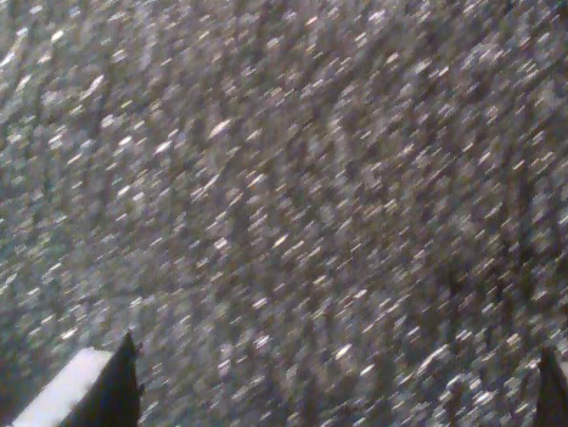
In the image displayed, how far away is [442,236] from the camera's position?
0.198 meters

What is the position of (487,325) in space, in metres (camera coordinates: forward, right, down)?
(0.199, 0.055, 0.030)

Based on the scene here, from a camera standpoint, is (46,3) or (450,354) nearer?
(450,354)

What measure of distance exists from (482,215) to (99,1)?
0.126 m

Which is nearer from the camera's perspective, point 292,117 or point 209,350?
point 292,117

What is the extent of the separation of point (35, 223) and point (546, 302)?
156 mm

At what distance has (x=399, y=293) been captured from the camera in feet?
0.674

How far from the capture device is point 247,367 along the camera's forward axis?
0.743 feet

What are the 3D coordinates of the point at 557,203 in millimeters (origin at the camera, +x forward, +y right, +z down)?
(186, 70, -2)

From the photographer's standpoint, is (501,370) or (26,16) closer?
(501,370)

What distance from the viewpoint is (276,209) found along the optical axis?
213mm

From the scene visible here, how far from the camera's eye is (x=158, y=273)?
0.230 meters

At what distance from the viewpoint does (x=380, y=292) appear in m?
0.207

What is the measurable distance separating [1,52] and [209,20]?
0.070m

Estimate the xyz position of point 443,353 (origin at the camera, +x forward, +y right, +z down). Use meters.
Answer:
(0.205, 0.044, 0.039)

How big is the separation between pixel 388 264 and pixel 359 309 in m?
0.016

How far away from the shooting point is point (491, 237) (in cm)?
19.4

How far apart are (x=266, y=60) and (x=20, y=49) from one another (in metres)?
0.080

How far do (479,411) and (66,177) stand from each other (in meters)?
0.141

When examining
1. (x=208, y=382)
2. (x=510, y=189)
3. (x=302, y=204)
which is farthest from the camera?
(x=208, y=382)

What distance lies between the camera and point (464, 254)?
197 millimetres

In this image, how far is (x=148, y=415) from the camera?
242 millimetres

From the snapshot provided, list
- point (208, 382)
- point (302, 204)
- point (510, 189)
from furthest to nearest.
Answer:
point (208, 382), point (302, 204), point (510, 189)
